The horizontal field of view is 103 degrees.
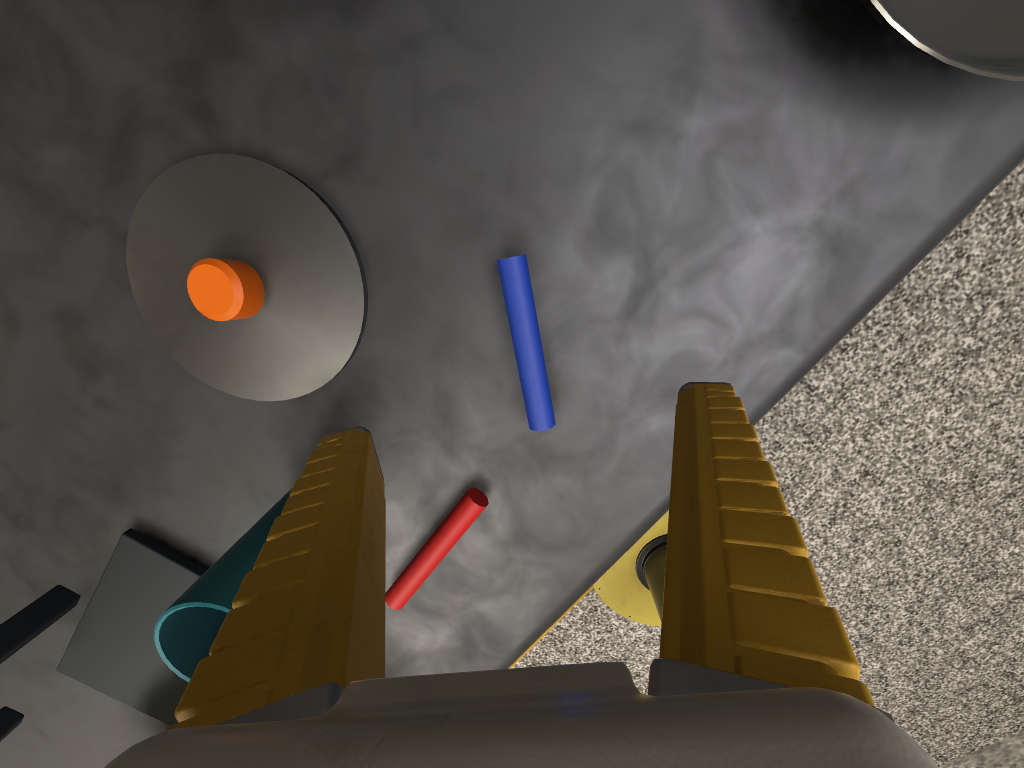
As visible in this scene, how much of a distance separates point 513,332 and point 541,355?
27 millimetres

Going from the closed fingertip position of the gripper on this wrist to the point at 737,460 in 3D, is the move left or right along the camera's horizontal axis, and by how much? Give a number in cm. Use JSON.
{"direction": "right", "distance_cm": 4.9}

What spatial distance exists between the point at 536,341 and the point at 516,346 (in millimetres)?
15

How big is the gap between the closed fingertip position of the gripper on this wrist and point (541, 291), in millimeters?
165

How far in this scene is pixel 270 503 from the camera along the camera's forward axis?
14.69 inches

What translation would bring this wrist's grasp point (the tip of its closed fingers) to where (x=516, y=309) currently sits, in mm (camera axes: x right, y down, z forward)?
(-1, -74, 121)

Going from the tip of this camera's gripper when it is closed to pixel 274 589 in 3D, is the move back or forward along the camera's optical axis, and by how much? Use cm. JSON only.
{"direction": "back", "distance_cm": 8.7}

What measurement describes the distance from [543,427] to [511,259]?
0.126m

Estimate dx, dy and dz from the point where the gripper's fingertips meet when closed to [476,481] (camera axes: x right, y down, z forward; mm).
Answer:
(-36, 64, 188)

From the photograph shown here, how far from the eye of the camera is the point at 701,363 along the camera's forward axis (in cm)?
31.4

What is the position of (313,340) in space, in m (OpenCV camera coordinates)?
(-0.153, -0.033, 0.313)

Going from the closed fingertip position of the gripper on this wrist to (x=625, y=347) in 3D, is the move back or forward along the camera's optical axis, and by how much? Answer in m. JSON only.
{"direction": "forward", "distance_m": 0.146}

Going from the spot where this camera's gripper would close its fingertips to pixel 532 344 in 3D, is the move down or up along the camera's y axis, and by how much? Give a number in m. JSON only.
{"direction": "up", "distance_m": 0.050}

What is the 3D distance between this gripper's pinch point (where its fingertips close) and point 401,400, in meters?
0.194

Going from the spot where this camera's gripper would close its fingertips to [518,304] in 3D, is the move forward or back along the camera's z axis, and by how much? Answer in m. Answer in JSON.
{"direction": "forward", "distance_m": 0.119}

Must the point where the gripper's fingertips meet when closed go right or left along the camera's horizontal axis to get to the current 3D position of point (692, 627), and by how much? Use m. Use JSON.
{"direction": "right", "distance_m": 0.022}

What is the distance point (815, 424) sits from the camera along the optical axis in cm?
121.2

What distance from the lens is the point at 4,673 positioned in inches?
18.13

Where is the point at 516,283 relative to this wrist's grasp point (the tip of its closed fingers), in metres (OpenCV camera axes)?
(-0.001, -0.091, 0.114)

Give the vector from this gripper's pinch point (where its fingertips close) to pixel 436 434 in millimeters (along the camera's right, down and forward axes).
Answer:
(-68, 21, 177)
